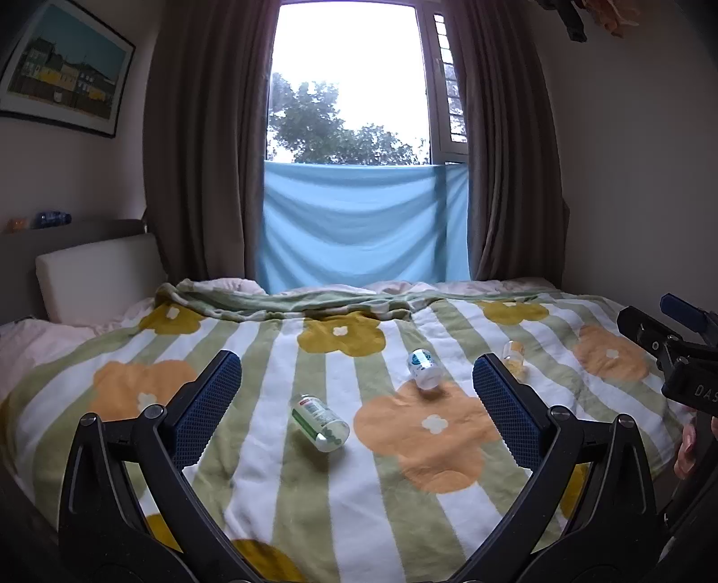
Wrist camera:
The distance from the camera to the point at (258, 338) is 71 centimeters.
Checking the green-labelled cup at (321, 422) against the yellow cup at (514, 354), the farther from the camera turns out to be the yellow cup.
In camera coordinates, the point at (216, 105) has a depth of 90 centimeters.
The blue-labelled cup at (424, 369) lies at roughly 52 centimeters from the camera.
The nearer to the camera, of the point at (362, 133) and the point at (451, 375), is the point at (451, 375).
